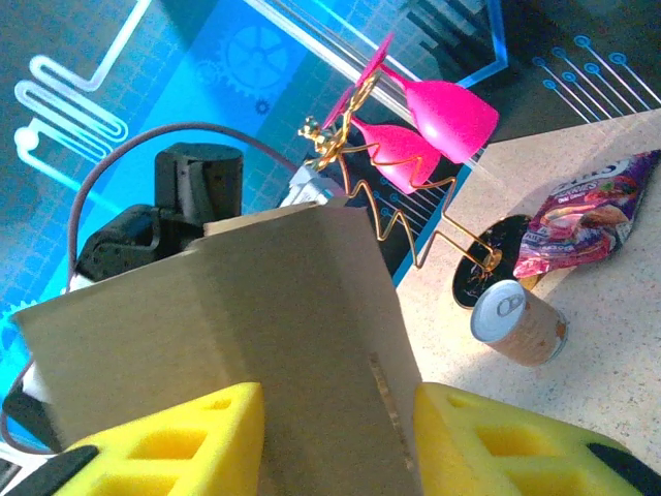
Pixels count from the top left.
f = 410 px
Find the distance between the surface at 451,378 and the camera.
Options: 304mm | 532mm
532mm
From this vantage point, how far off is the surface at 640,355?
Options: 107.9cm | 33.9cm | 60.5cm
33.9cm
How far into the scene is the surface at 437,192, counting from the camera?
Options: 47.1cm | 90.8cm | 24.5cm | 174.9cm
90.8cm
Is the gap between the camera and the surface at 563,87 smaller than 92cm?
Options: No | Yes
Yes
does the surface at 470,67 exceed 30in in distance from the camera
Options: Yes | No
No
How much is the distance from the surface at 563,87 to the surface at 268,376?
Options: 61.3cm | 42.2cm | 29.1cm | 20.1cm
61.3cm
